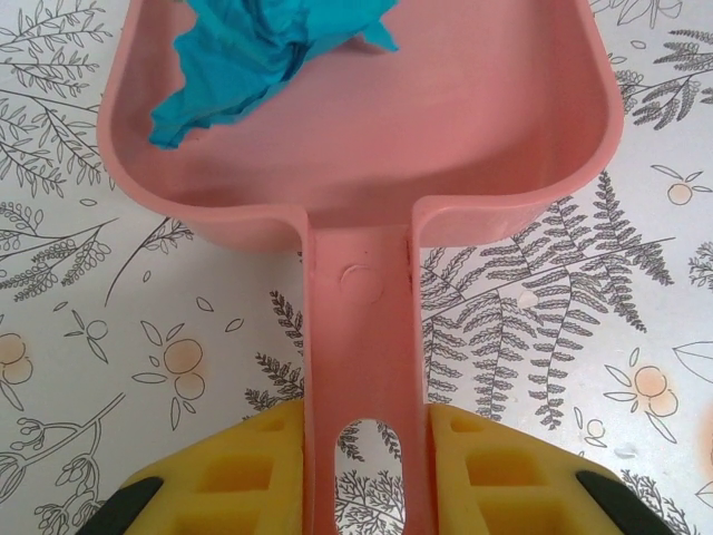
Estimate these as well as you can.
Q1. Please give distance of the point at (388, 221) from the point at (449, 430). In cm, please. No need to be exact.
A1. ~8 cm

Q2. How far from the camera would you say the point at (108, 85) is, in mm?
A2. 119 mm, roughly.

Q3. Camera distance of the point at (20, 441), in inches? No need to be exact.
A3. Approximately 5 in.

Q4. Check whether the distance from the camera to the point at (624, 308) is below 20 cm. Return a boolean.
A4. True

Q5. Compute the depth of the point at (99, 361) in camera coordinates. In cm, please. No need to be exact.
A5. That's 14 cm.

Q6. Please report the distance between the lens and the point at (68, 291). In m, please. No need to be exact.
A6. About 0.15 m from the camera.

